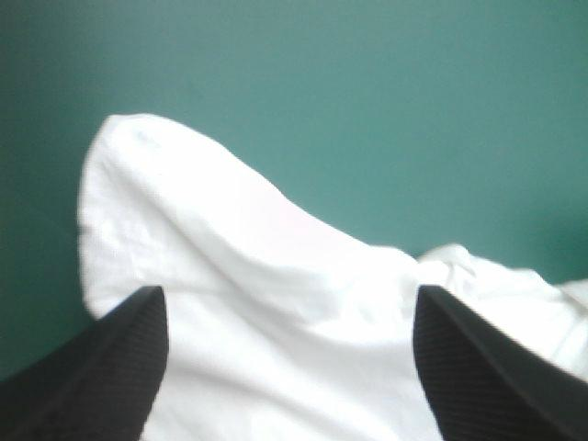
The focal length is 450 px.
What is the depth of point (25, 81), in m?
0.25
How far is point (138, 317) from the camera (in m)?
0.10
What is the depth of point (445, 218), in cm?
28.2
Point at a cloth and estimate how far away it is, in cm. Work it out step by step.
Position in the image: (290, 312)
Edges: (82, 277), (540, 277)
Apparent size = 540 - 82 = 458 px
True size ≈ 26.3 cm
Depth = focal length × true size / apparent size = 450 × 26.3 / 458 = 25.8 cm
